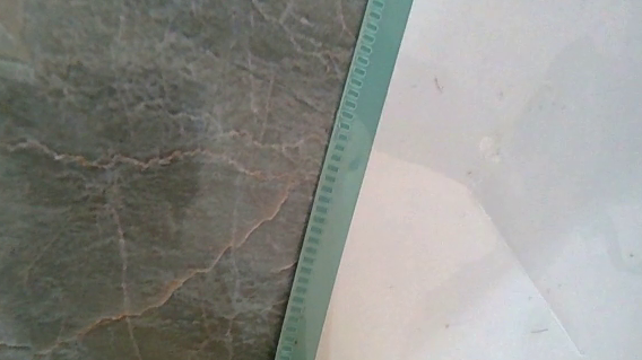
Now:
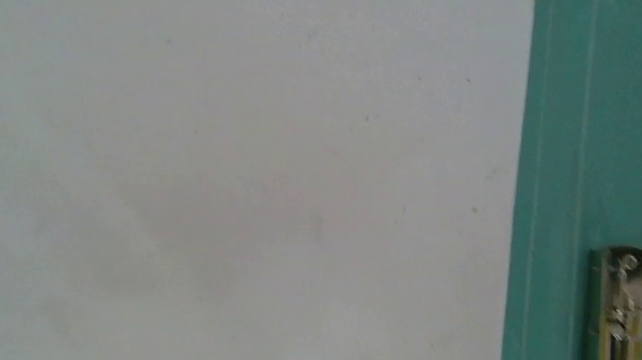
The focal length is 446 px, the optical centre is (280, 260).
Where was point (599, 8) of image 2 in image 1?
out of view
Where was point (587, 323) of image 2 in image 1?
out of view
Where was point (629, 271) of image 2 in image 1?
out of view
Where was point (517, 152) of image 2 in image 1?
out of view
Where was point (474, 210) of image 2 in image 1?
out of view
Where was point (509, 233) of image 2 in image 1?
out of view
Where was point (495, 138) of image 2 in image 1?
out of view
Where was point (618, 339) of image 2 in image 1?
out of view
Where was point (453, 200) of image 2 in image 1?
out of view
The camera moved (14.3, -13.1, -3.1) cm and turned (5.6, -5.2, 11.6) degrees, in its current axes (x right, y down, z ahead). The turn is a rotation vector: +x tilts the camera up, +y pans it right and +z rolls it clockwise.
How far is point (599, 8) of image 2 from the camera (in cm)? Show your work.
Same point in image 1: out of view, so can't triangulate
Depth ≈ 16.9 cm
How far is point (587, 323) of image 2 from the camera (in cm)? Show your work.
Same point in image 1: out of view, so can't triangulate
Depth ≈ 17.9 cm
